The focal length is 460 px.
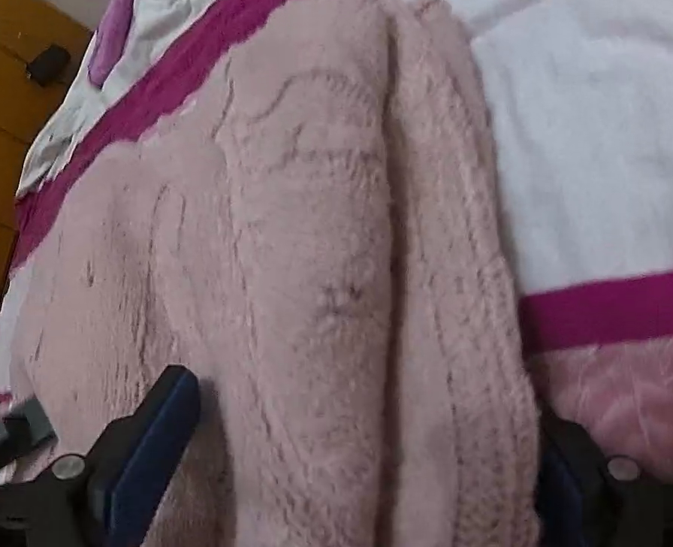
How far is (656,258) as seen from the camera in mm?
83

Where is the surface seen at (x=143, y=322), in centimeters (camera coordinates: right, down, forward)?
(-6.0, 1.6, 13.5)

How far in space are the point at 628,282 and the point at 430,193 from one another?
0.051m

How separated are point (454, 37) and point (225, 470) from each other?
146mm

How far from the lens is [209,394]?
0.362ft

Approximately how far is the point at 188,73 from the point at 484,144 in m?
0.287

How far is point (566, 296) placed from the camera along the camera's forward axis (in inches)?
3.78

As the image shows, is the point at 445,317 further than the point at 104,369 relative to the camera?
No

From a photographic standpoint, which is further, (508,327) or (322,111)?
(322,111)

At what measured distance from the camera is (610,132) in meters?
0.098

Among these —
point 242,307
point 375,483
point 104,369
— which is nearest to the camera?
point 375,483

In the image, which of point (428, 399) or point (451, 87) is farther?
point (451, 87)

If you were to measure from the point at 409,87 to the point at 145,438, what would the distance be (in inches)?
4.43

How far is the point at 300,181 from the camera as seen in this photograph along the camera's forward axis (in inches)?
4.33

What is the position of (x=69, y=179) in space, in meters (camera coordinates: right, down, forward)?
(-0.346, -0.118, 0.515)

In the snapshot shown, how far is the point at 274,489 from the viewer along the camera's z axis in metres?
0.089

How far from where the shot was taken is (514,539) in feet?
0.245

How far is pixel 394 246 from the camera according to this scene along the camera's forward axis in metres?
0.107

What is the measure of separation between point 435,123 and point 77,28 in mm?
2624

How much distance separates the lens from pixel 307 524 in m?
0.083

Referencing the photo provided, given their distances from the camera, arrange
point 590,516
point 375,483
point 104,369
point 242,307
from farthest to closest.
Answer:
point 104,369 > point 242,307 > point 375,483 > point 590,516

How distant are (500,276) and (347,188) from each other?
40 millimetres

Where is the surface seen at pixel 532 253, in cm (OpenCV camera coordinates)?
(4.8, -0.4, 10.5)
